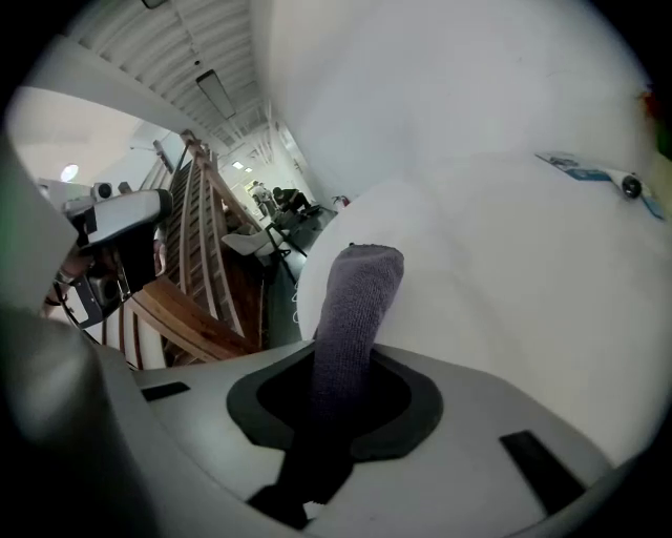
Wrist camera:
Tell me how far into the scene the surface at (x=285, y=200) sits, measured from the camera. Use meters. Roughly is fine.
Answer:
3.18 m
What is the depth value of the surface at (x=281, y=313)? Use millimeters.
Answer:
1418 mm
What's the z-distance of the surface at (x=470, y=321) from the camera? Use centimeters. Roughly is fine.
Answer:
9 cm
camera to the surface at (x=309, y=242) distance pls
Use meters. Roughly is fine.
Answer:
2.38 m
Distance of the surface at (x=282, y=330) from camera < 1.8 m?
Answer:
Yes
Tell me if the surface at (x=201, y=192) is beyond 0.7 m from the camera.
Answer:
Yes
